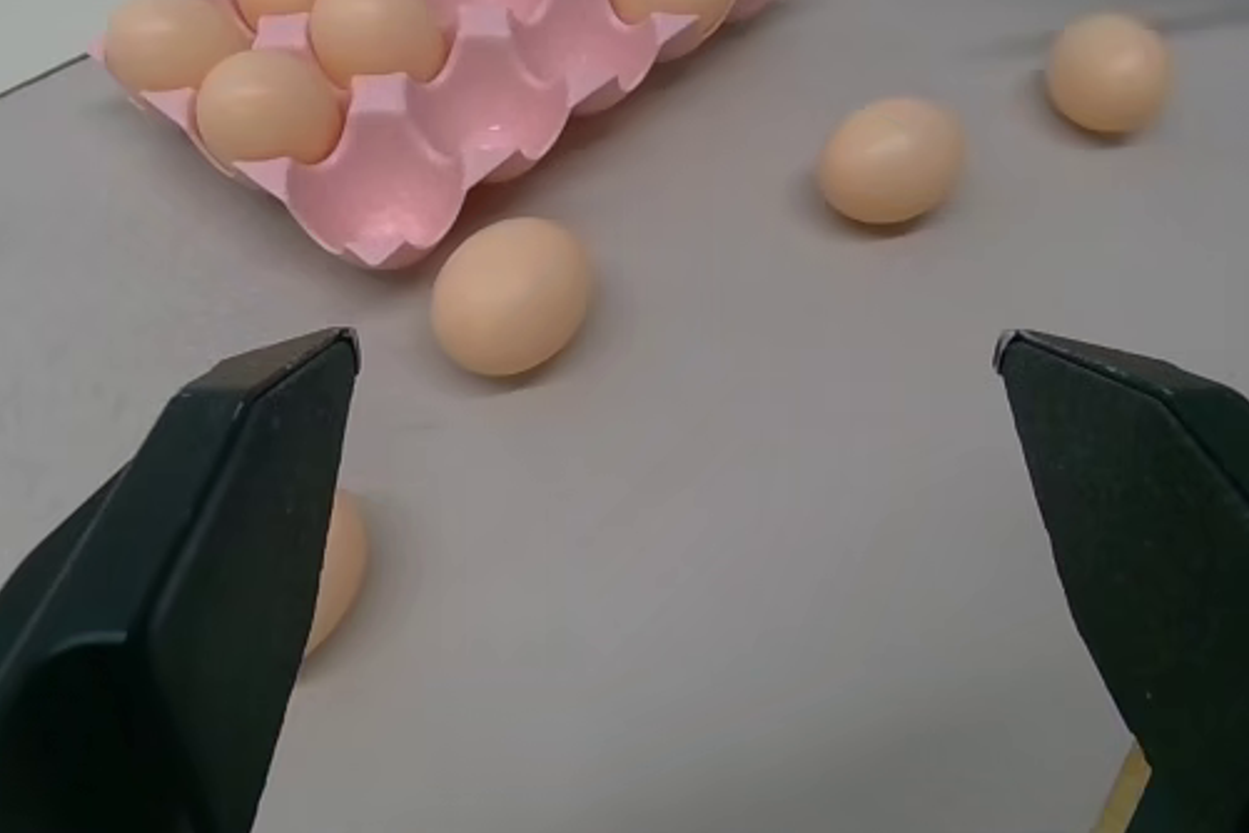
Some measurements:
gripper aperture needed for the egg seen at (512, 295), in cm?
4.2

